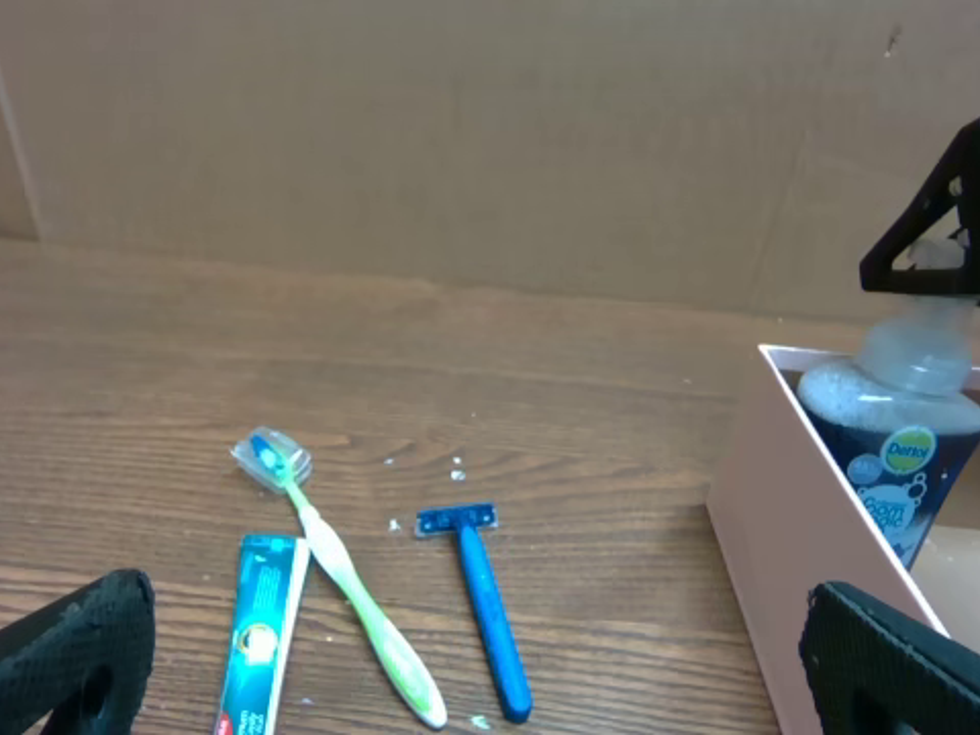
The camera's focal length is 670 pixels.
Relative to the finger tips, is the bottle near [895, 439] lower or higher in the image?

higher

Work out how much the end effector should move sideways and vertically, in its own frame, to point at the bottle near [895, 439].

16.5 cm right and 7.0 cm down

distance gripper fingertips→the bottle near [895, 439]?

23.7 cm

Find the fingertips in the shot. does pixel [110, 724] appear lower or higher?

lower

